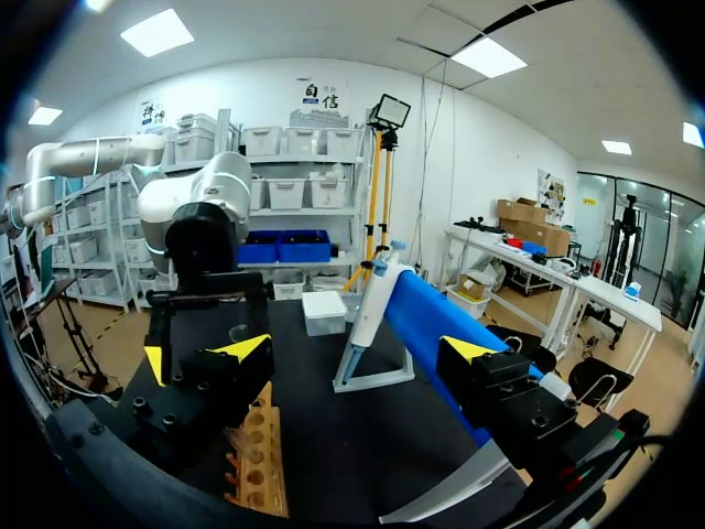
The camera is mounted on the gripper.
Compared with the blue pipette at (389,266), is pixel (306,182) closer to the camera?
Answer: No
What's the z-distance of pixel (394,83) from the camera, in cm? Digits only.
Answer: 207
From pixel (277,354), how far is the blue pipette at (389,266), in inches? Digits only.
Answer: 15
